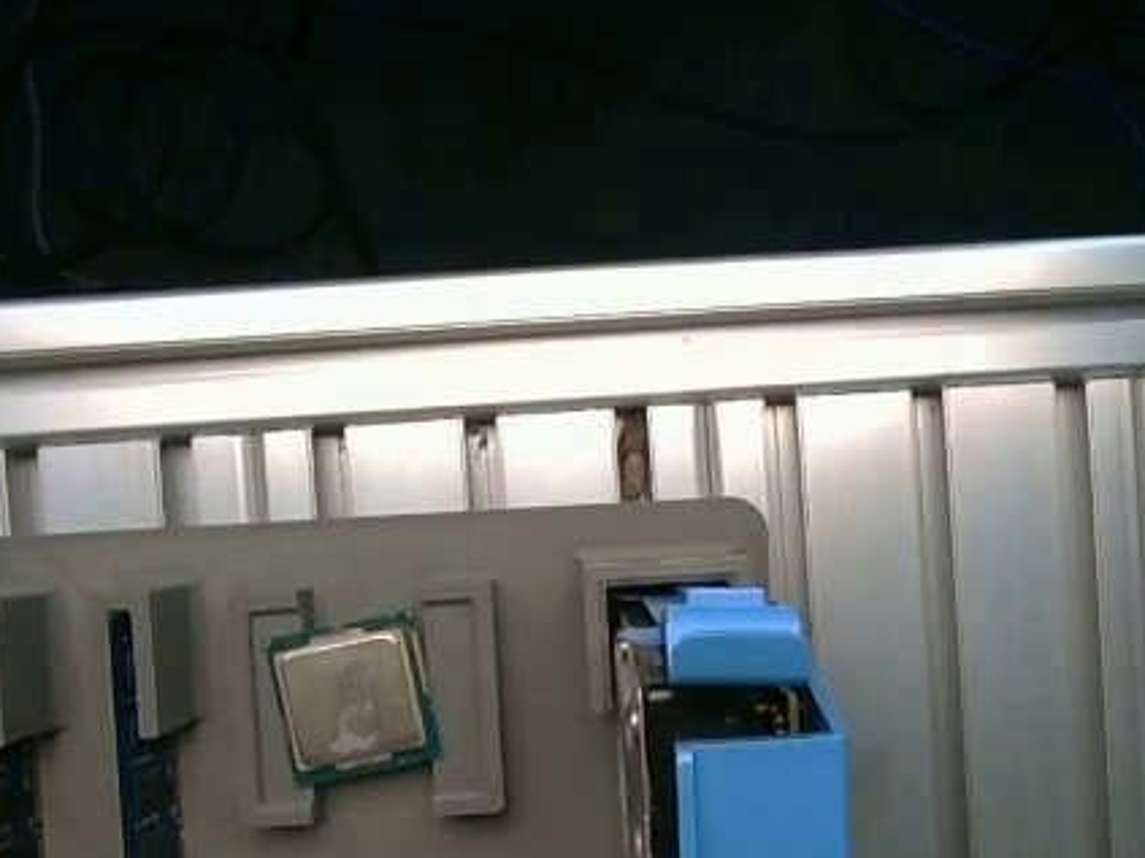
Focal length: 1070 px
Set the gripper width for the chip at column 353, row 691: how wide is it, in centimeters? It's about 3.6 centimeters across.
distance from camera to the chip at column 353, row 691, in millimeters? Approximately 262 millimeters.
